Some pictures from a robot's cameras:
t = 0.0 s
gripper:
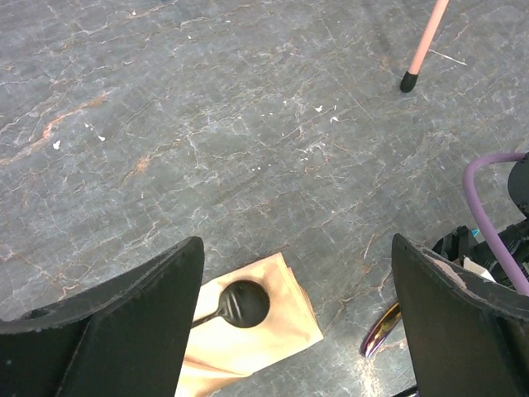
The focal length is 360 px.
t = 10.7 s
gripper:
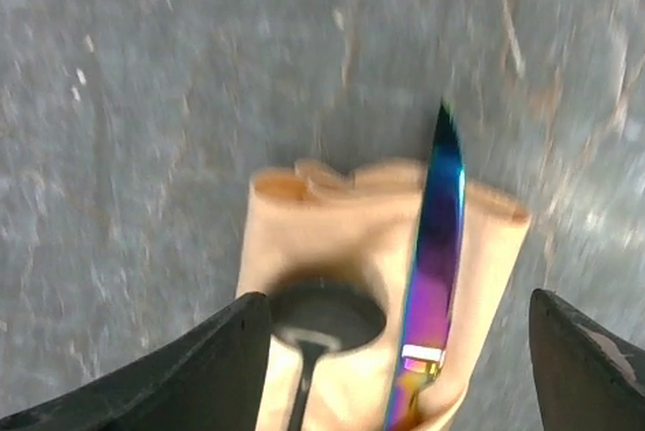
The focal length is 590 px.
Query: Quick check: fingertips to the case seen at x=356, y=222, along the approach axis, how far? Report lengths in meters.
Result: About 0.058 m
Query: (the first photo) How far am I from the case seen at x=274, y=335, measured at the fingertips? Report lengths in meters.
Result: About 0.251 m
